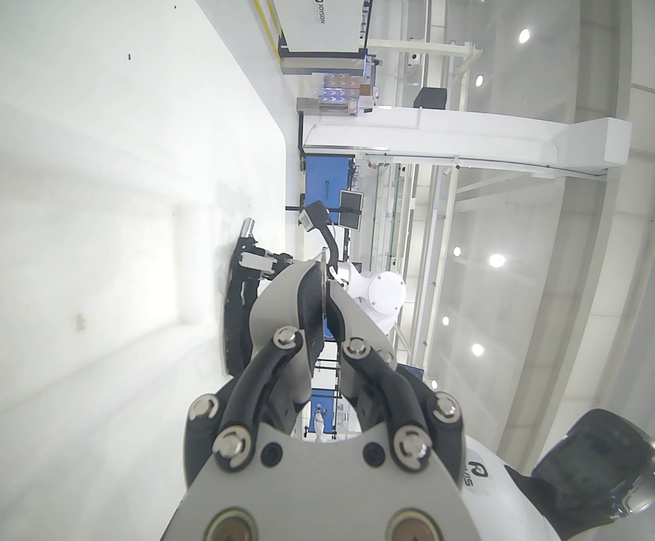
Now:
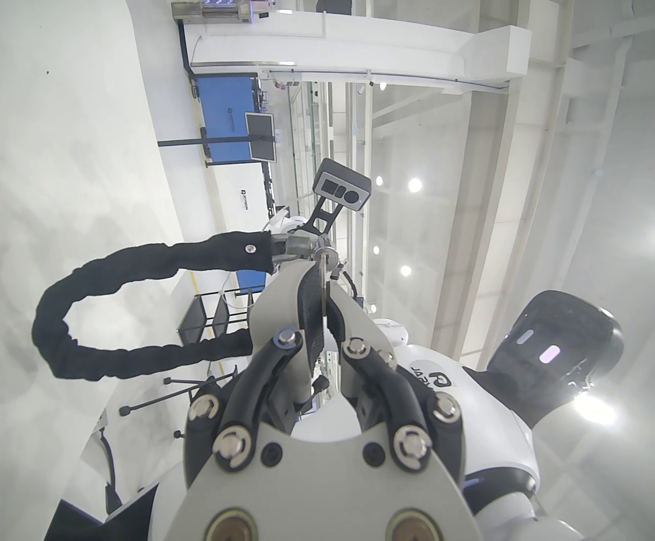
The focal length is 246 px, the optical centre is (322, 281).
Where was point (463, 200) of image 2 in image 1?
[553, 284]
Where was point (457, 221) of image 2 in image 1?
[544, 306]
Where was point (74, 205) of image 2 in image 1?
hidden
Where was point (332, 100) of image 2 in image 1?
[418, 176]
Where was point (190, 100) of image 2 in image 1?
[297, 172]
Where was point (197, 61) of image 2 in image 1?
[309, 144]
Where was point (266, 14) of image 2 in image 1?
[370, 109]
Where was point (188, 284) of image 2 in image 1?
hidden
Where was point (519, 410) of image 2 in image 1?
[553, 519]
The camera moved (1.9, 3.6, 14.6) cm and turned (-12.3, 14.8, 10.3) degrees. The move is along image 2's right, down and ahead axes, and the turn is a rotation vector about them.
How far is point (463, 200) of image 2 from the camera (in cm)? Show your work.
In image 1: (553, 284)
Lens distortion: too large to triangulate
Estimated depth ≈ 431.9 cm
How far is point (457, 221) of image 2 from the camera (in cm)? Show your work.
In image 1: (544, 306)
Lens distortion: too large to triangulate
Estimated depth ≈ 444.6 cm
